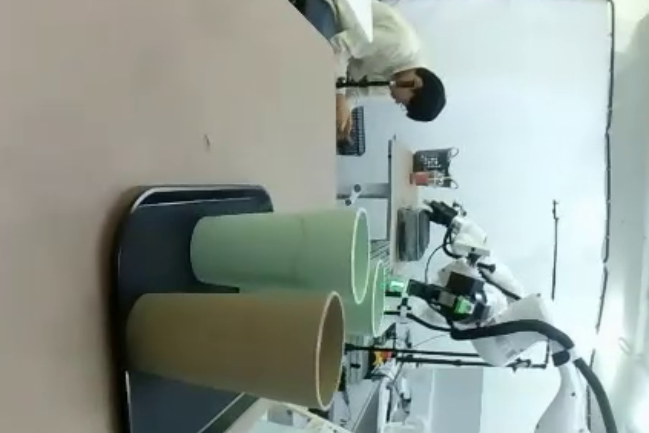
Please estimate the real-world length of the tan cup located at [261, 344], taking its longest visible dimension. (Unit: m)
0.169
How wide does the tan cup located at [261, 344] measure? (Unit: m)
0.072
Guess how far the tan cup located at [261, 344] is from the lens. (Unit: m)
0.378
